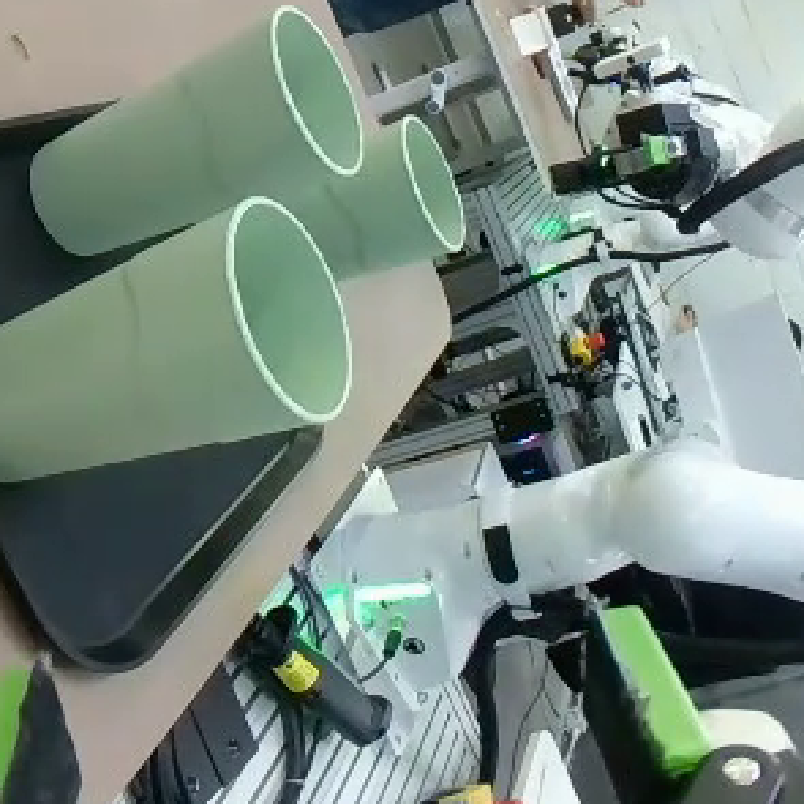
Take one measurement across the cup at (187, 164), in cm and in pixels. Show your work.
Actual span: about 16.6 cm
Endpoints: (55, 240), (344, 75)
Span in pixels = sqrt((344 - 55)^2 + (240 - 75)^2) = 333 px
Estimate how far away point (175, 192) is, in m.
0.45
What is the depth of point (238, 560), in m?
0.55
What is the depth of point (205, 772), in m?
0.67
